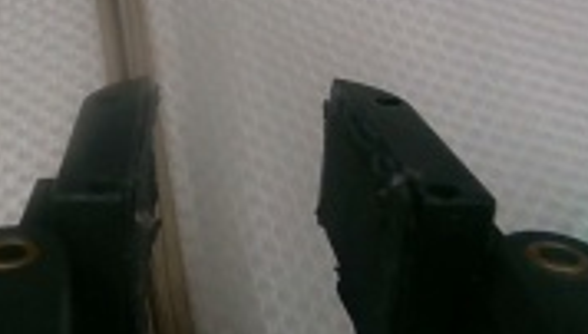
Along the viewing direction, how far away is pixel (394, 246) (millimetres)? ~81 mm
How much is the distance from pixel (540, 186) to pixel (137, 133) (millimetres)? ~108 mm
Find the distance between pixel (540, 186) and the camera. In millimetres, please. ~166 mm
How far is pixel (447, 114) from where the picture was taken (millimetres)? ~171 mm
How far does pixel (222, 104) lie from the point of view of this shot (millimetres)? ~161 mm
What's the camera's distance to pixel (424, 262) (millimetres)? ~79 mm
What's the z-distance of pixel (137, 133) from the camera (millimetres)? ~84 mm
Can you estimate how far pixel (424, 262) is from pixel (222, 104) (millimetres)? ~90 mm
